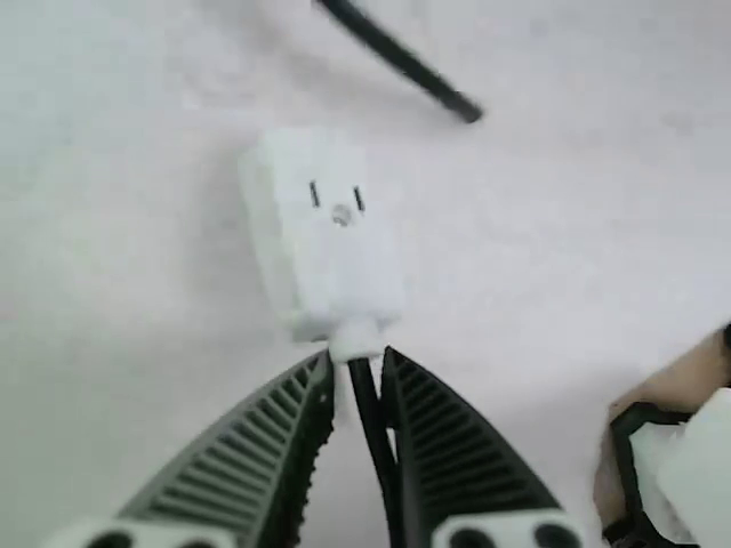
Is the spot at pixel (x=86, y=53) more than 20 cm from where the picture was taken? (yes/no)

no

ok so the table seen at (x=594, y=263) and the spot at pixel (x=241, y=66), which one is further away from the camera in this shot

It would be the table seen at (x=594, y=263).

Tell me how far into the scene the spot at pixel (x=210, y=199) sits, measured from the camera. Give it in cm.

Approximately 15.0 cm.

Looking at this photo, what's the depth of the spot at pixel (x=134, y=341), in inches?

The camera is 6.8 in from the spot at pixel (x=134, y=341).

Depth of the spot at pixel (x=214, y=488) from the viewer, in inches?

The depth is 3.4 in.

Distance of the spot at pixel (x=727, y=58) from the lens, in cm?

Somewhere near 15.0 cm.

